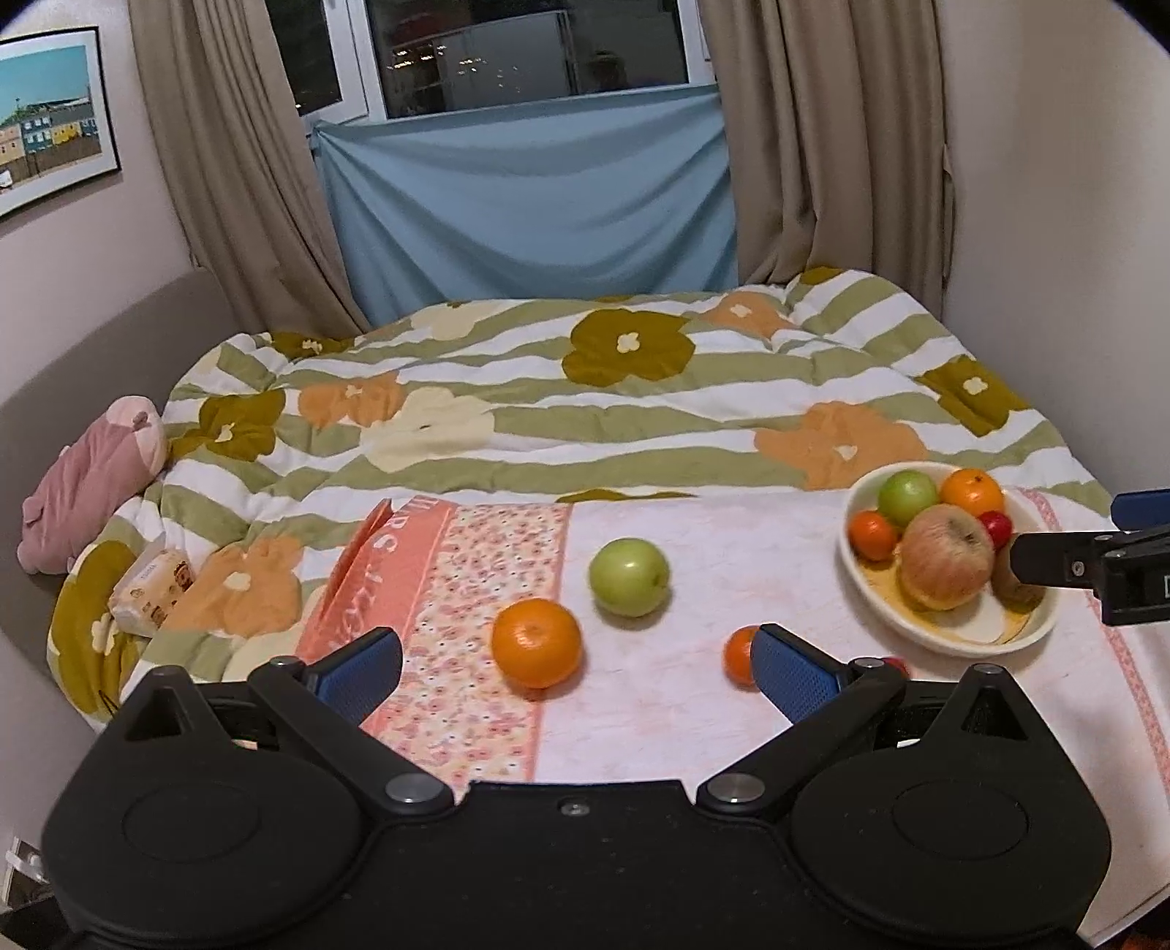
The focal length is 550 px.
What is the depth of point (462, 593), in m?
0.424
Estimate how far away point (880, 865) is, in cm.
4.2
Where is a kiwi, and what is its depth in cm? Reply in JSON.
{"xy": [1017, 595], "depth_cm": 30.1}
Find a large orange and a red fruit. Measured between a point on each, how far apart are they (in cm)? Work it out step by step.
Large orange: pixel (538, 651), depth ≈ 32.8 cm
Red fruit: pixel (997, 522), depth ≈ 32.0 cm
Gap across the image ≈ 34.8 cm
Depth gap = 32.8 - 32.0 = 0.8 cm
Distance = √(gap across the image² + depth gap²) = √(34.8² + 0.8²) = 34.8 cm
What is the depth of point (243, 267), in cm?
129.6
